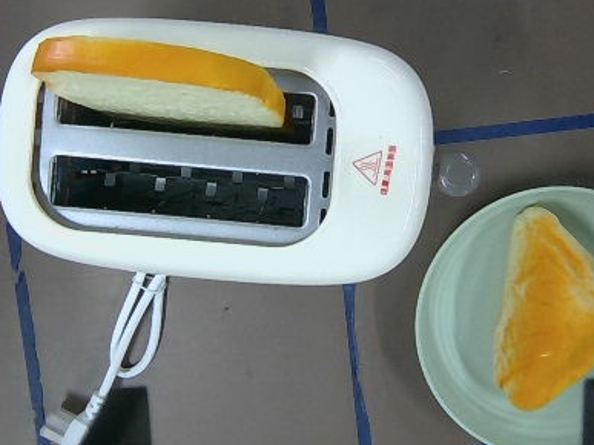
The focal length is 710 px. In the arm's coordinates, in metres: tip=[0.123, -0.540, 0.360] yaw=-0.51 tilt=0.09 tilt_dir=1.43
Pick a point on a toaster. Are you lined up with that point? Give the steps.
Toaster: pixel (316, 200)
Where the gripper would land: (346, 244)
Error right in the image ≈ -0.014 m
Error up in the image ≈ 0.022 m
Image right, in the arm's axes = (cos(yaw), sin(yaw)) = (cos(-0.51), sin(-0.51)) = (0.873, -0.488)
Image up, in the arm's axes = (-sin(yaw), cos(yaw)) = (0.488, 0.873)
Move = error right · image right + error up · image up = -0.014 · (0.873, -0.488) + 0.022 · (0.488, 0.873) = (-0.001, 0.026) m
New position = tip + move = (0.123, -0.540) + (-0.001, 0.026) = (0.122, -0.514) m
Distance to move = √((-0.001)² + 0.026²) = 0.026 m
Lined up (within 0.02 m)? 0.026 ≥ 0.02, so no
